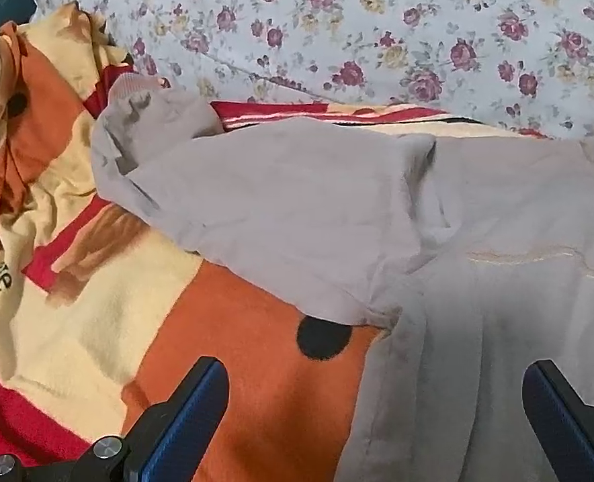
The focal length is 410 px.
The scene depth at the spot at x=586, y=437 is 64 millimeters.
The scene depth at the spot at x=297, y=122 is 268 millimeters.
The scene depth at the spot at x=371, y=315 is 188 millimeters.
The scene depth at the spot at x=549, y=72 is 317 millimeters.
The scene depth at the spot at x=359, y=191 is 227 millimeters.
The scene depth at the spot at x=569, y=95 is 317 millimeters.
The segment joining the spot at x=371, y=315 and the spot at x=549, y=72 has a length of 309 millimeters.
